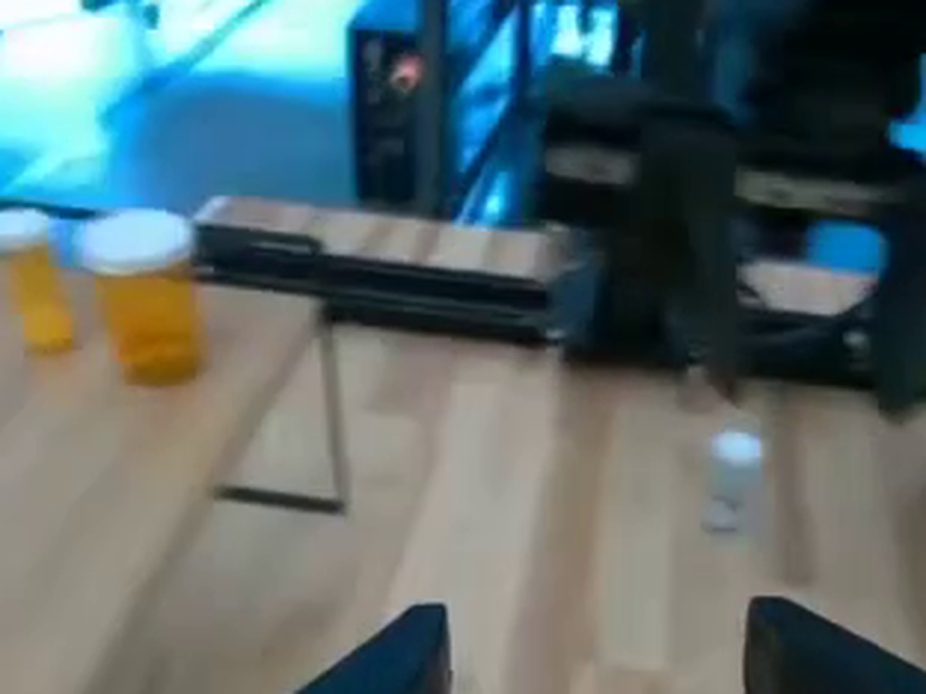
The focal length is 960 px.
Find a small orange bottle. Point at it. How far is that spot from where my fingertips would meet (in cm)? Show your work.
Where the fingertips would meet: at (597, 645), depth ≈ 11.0 cm
Small orange bottle: at (138, 241), depth ≈ 40.1 cm
Forward = object depth - fingertip depth = 40.1 - 11.0 = 29.1 cm
Right of the fingertips ≈ -16.5 cm
Down from the fingertips ≈ -11.8 cm
Straight-line distance = √(forward² + right² + down²) = √(29.1² + (-16.5)² + (-11.8)²) = 35.5 cm
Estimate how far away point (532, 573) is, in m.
0.563
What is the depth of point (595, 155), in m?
0.309
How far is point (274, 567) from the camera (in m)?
0.554
